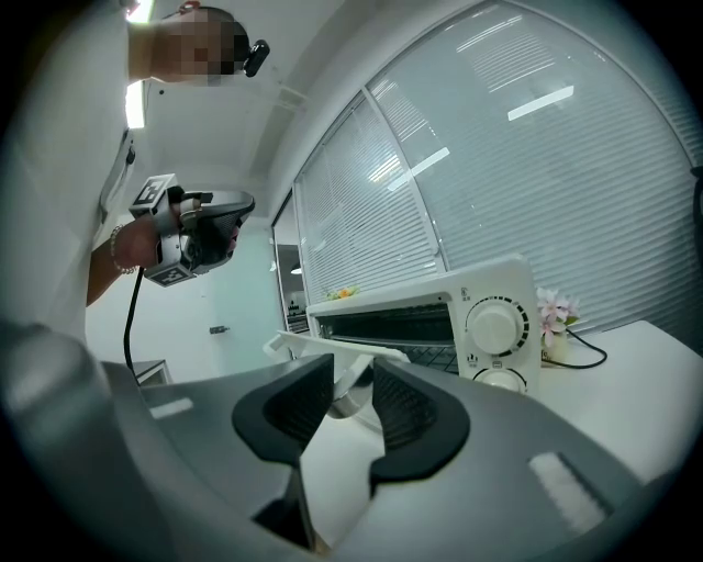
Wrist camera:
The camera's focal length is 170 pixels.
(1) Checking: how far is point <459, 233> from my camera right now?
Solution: 19.9 in
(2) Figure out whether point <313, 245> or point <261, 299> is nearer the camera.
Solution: Point <313, 245>
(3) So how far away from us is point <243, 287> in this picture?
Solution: 74.2 in
